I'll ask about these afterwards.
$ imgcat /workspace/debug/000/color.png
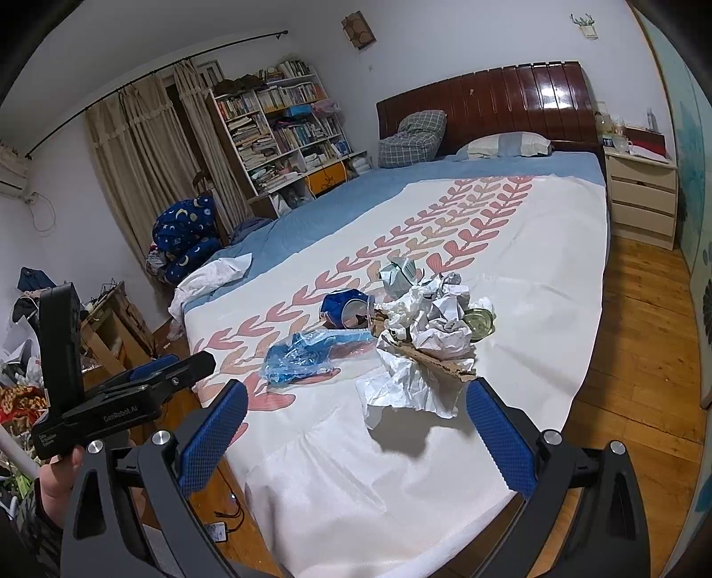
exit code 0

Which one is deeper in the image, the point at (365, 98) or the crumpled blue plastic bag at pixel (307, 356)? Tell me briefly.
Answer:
The point at (365, 98), I'd say.
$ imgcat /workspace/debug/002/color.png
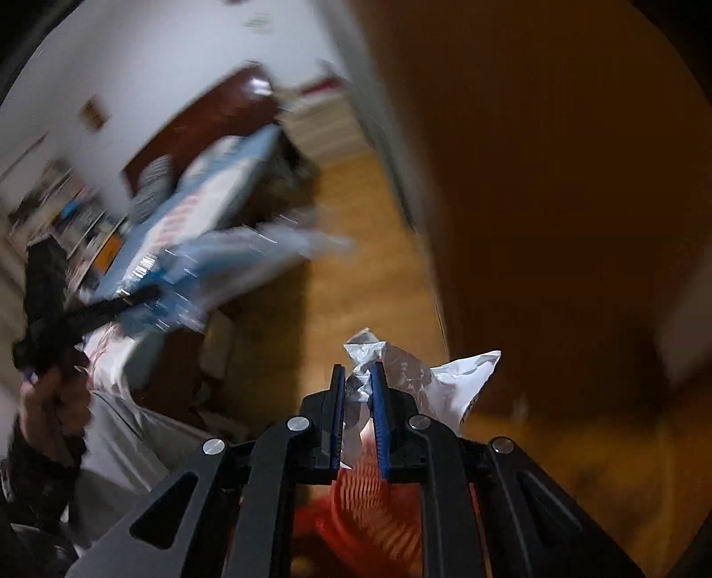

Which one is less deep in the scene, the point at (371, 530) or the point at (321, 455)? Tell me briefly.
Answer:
That would be the point at (321, 455).
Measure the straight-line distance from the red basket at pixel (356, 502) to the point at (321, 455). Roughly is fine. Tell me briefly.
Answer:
52 cm or so.
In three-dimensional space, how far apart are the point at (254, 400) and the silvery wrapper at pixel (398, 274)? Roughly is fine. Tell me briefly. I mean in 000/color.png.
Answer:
About 25 cm apart.
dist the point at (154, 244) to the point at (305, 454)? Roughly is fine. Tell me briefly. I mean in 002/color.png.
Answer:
Somewhere around 139 cm.
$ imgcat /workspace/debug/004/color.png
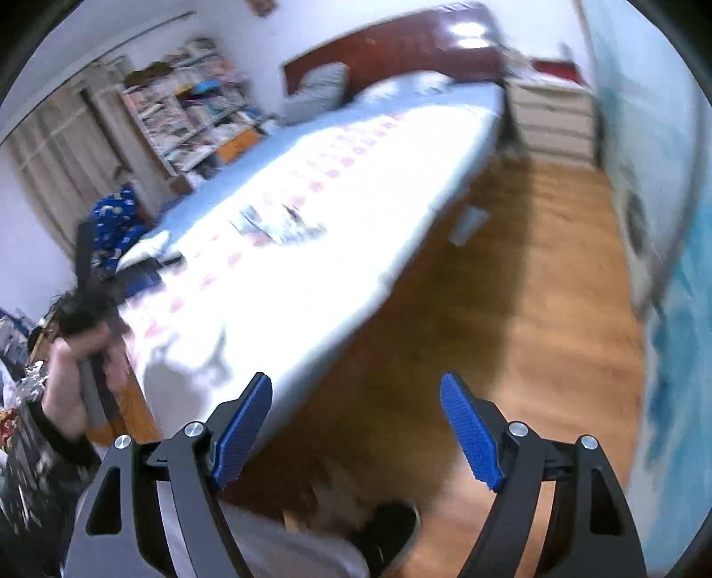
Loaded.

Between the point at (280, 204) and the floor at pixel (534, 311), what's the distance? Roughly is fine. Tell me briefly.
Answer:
The distance is about 75 cm.
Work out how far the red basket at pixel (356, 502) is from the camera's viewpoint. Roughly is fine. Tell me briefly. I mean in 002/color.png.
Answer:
45 cm from the camera.
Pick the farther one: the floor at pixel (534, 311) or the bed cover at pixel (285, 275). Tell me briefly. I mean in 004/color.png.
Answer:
The floor is further.
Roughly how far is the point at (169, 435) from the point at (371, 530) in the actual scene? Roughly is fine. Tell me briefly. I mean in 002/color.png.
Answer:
Close to 47 cm.
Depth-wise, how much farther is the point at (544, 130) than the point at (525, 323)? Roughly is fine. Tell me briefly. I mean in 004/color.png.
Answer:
The point at (544, 130) is 28 cm farther back.
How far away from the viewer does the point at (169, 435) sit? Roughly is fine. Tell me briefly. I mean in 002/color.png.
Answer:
Depth: 45 cm.
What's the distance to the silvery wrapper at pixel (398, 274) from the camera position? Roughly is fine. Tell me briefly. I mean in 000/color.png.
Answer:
I'd estimate 36 cm.
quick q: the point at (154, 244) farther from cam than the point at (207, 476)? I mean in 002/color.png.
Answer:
yes
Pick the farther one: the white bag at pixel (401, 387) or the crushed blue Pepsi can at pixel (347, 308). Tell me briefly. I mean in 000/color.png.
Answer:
I think the crushed blue Pepsi can.
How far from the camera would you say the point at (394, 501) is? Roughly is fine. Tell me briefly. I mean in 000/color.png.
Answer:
18 cm.
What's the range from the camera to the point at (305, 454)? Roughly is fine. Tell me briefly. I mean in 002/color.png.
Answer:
Its depth is about 7 cm.
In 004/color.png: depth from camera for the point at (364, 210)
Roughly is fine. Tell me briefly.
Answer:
41 cm.
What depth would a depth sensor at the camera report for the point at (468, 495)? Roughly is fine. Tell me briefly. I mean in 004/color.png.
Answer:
Roughly 47 cm.
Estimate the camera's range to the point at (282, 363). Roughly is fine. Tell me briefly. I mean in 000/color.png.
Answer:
The point at (282, 363) sits about 34 cm away.
